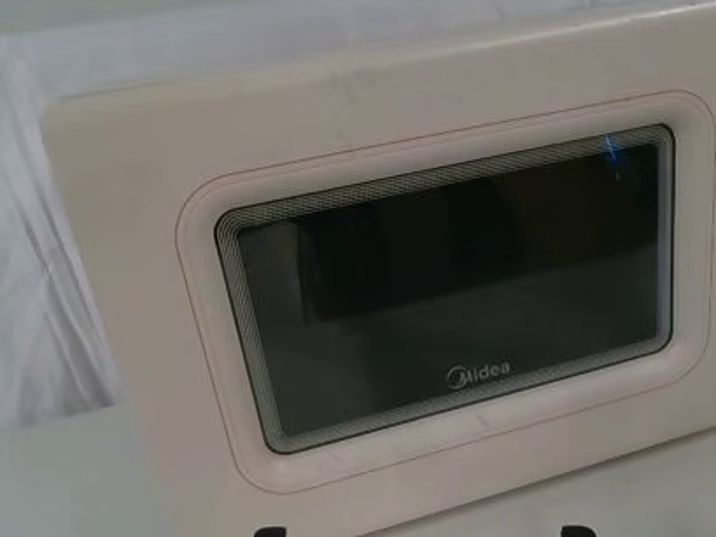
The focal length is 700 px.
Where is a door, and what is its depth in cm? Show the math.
Location: (449, 294)
Opposite edges: (240, 335), (671, 248)
Apparent size = √((671 - 240)² + (335 - 248)²) = 440 px
Actual size ≈ 22.3 cm
Depth = focal length · actual size / apparent size = 700 · 22.3 / 440 = 35.5 cm
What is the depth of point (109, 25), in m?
0.566
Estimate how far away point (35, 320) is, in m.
0.602
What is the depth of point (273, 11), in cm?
58.7
